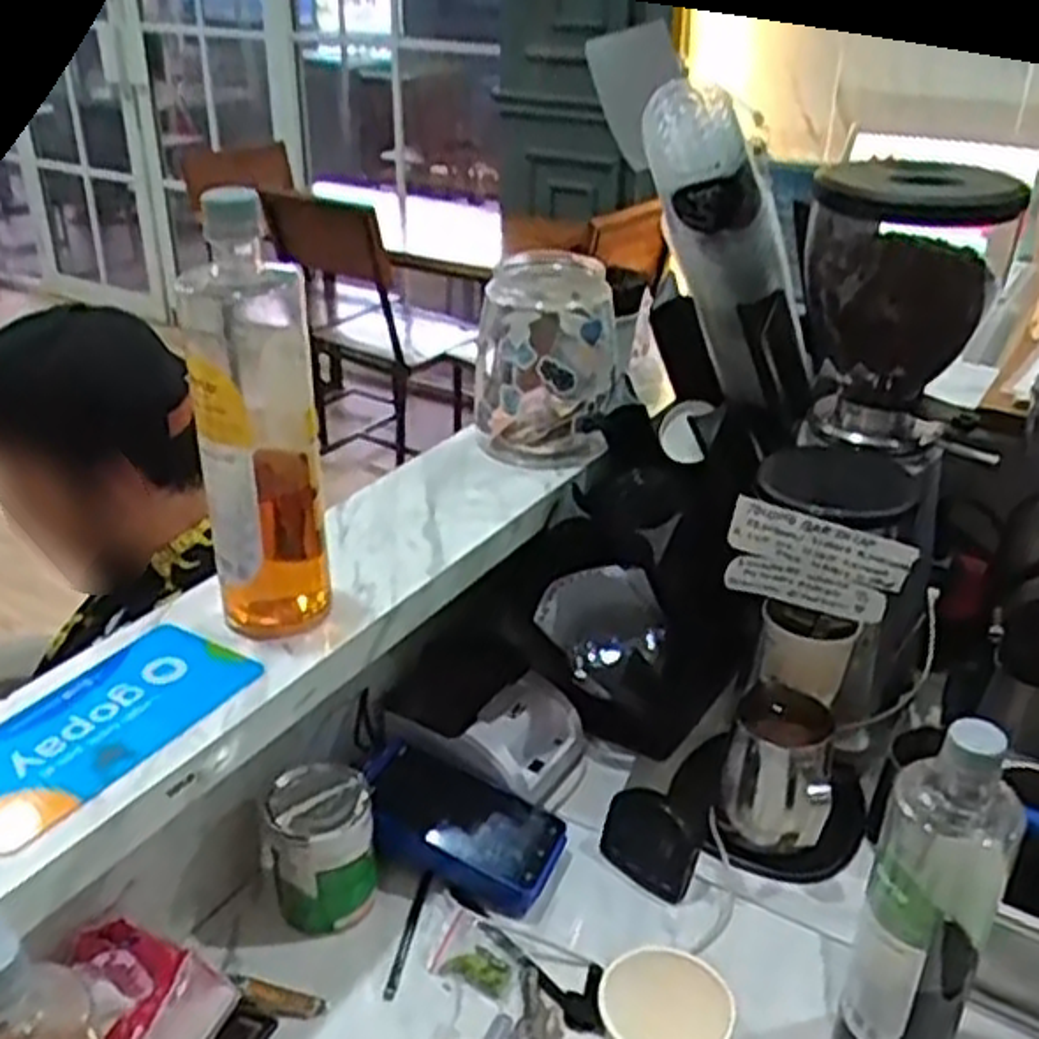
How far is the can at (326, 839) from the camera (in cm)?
77.3
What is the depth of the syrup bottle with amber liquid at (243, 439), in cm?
64.1
